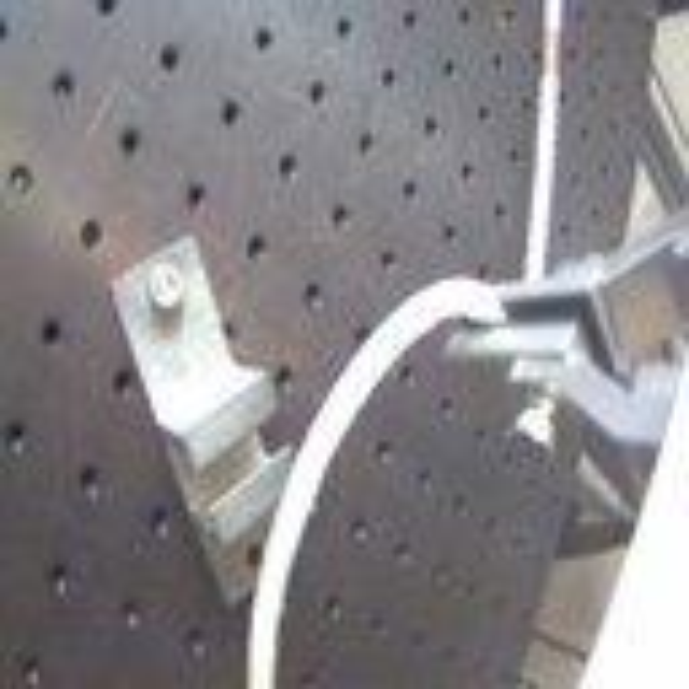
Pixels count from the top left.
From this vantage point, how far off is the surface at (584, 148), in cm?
It's 29.3cm away.

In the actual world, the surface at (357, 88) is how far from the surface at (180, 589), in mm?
Somewhere around 148mm.

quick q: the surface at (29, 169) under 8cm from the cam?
no

